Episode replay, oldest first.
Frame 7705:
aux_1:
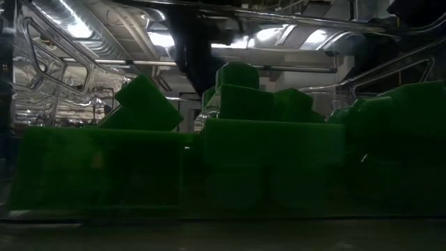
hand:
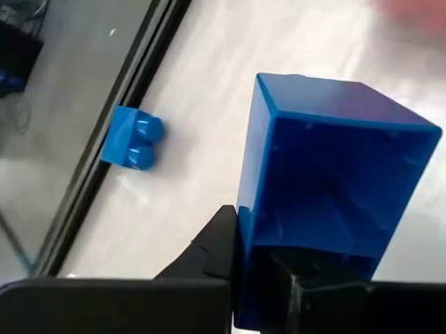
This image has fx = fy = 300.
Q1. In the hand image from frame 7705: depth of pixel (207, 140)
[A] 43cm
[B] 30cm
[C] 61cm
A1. B

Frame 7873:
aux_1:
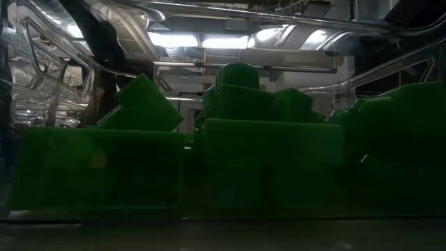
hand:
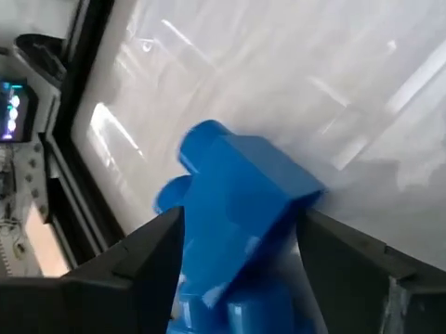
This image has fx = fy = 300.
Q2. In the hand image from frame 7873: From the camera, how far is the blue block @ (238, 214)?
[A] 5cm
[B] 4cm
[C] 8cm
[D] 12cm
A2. D

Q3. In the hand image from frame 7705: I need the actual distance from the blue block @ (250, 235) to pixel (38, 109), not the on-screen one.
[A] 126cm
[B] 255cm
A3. B

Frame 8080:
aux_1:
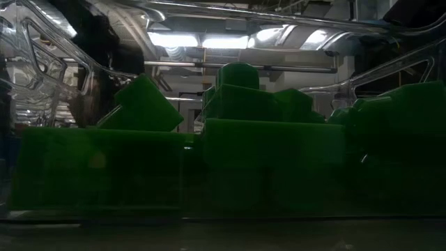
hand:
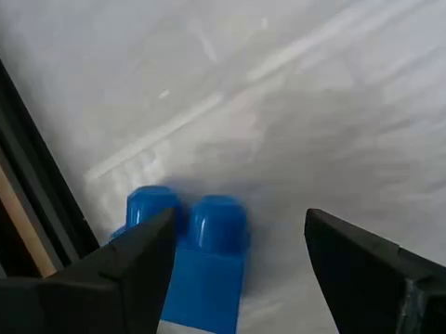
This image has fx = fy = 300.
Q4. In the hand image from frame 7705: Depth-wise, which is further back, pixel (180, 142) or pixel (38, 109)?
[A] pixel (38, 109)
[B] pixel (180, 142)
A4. A

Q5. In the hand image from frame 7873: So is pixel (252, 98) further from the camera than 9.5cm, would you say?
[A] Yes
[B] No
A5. A

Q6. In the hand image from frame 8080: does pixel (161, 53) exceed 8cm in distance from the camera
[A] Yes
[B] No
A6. A

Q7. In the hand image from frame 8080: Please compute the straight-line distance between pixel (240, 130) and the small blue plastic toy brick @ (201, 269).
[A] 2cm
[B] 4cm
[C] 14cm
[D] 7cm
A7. D

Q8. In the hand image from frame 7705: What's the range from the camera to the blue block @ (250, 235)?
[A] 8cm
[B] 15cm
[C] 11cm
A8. A

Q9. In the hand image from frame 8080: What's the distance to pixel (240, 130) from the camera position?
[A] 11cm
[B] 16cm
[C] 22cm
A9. B

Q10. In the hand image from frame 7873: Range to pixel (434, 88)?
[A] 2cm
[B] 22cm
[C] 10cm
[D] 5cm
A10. C

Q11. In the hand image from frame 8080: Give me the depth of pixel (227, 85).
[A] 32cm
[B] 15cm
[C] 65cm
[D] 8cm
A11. B

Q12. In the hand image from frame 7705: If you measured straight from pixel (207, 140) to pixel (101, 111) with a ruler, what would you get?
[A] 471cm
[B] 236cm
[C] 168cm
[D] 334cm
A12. C

